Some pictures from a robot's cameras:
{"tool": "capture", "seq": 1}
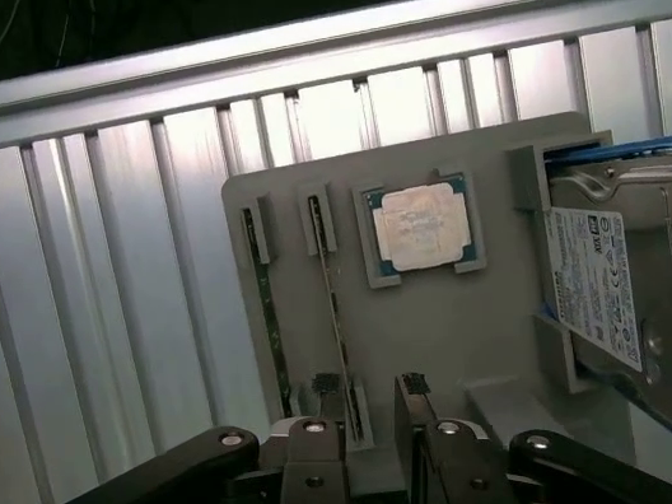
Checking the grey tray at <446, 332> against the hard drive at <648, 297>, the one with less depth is the hard drive.
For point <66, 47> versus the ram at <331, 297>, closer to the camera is the ram at <331, 297>.
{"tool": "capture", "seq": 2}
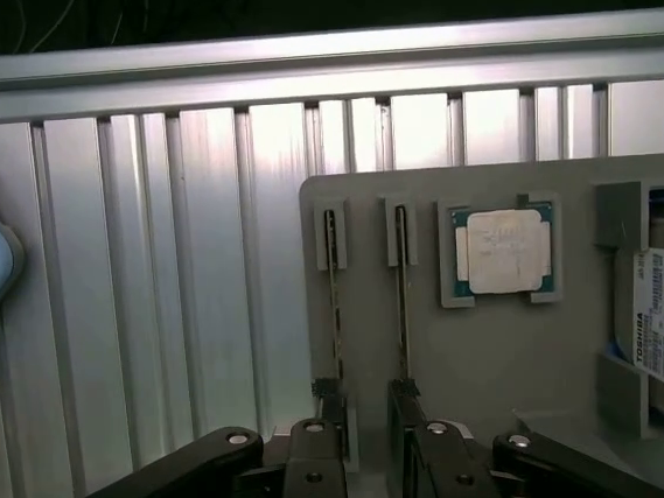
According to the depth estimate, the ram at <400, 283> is 24.3 cm from the camera.
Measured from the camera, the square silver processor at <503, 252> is 23.6 cm away.
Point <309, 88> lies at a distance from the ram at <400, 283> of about 11.8 cm.
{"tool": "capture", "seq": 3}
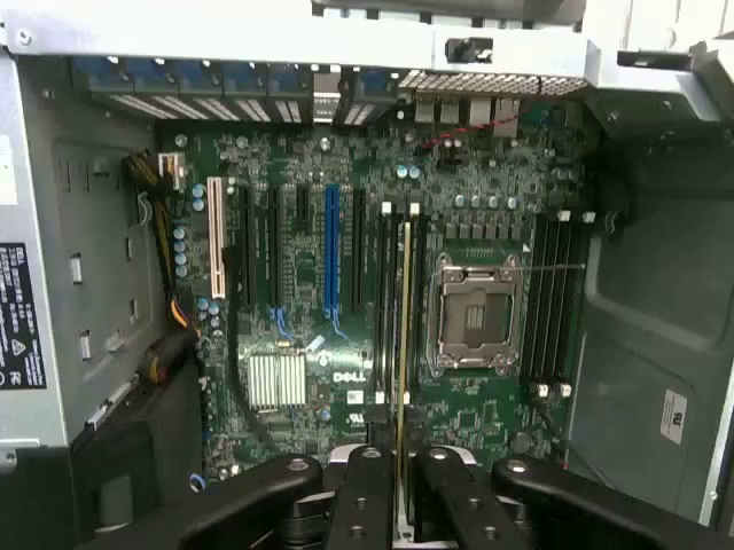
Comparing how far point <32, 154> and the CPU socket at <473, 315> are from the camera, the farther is the CPU socket at <473, 315>.
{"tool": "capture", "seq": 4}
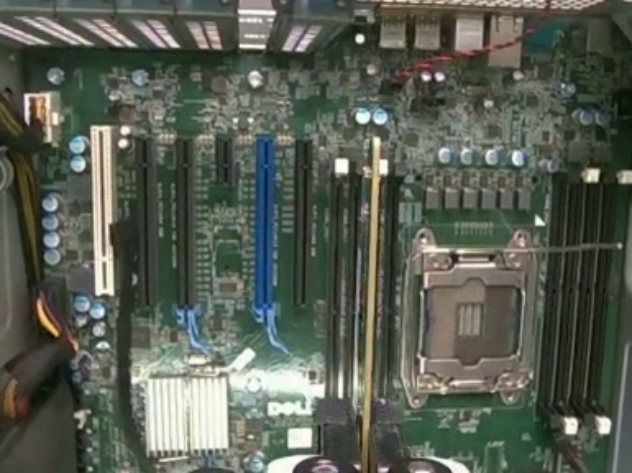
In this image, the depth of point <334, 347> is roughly 36.4 cm.
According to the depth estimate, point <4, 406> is 28.1 cm from the camera.
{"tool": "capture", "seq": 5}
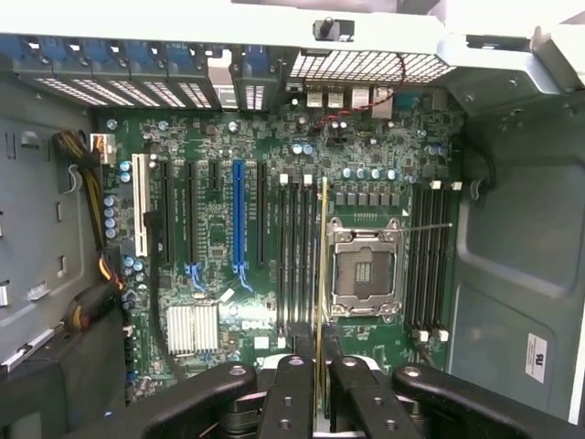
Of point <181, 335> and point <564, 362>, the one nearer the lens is point <564, 362>.
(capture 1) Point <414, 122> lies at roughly 27.8 cm from the camera.
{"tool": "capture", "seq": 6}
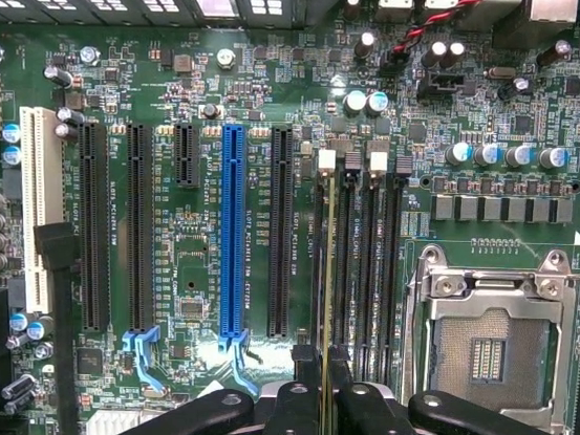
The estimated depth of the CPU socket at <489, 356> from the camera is 18.5 cm.
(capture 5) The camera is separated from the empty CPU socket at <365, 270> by 34.2 cm.
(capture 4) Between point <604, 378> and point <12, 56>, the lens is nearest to point <12, 56>.
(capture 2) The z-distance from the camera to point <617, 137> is 25.1 cm.
